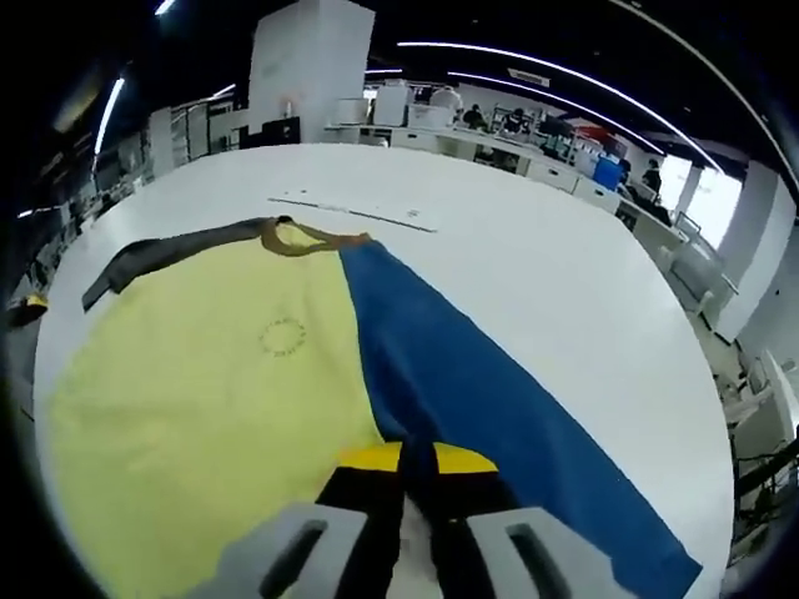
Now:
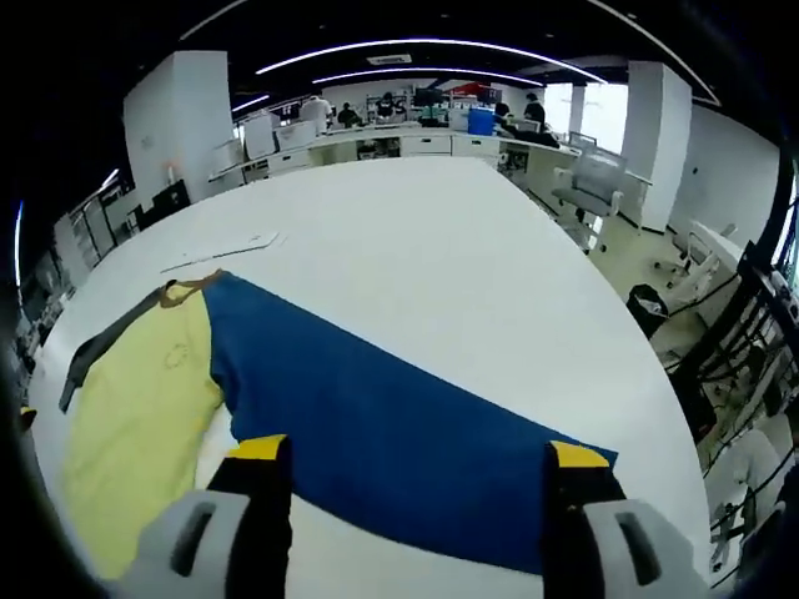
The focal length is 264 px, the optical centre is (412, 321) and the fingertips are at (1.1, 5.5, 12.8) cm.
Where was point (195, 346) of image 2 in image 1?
[323, 336]
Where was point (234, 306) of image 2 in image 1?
[392, 297]
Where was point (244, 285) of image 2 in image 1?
[407, 273]
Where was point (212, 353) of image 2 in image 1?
[363, 363]
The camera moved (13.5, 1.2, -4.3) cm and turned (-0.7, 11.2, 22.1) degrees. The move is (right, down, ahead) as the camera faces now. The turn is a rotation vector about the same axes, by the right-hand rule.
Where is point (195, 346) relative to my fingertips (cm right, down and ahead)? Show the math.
Match in image 1: (323, 336)
Lens distortion: too large to triangulate
Depth by eye ≈ 19.2 cm
Right of the camera ≈ -21.2 cm
Down from the camera ≈ 2.4 cm
Offset = (right, down, depth) − fingertips = (-21.2, 2.4, 19.2) − (1.1, 5.5, 12.8) = (-22.3, -3.1, 6.4) cm
Is that point where the fingertips would close? no
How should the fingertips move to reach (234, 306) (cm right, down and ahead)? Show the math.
Match in image 1: (392, 297)
Lens distortion: too large to triangulate
Depth by eye ≈ 23.3 cm
Right of the camera ≈ -19.0 cm
Down from the camera ≈ -1.7 cm
Offset = (right, down, depth) − fingertips = (-19.0, -1.7, 23.3) − (1.1, 5.5, 12.8) = (-20.1, -7.2, 10.5) cm
Is that point where the fingertips would close? no
